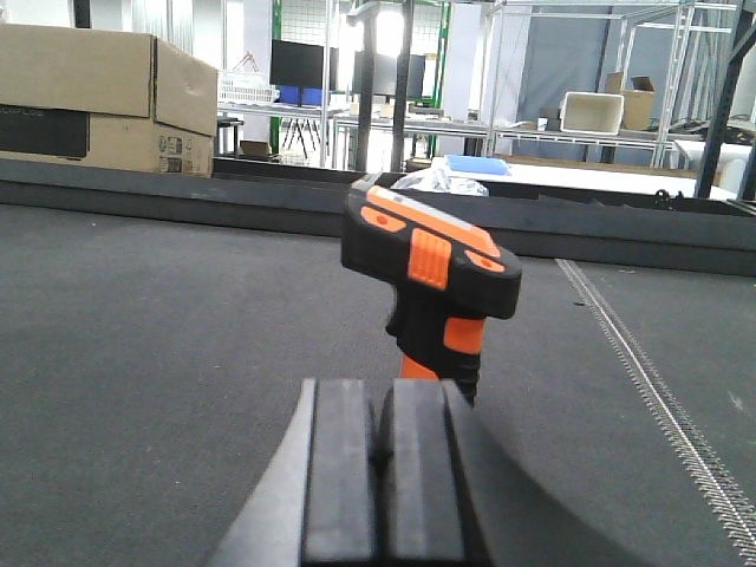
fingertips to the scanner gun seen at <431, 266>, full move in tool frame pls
Right 28 millimeters, down 36 millimeters, forward 177 millimeters
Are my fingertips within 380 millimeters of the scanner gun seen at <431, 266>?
Yes
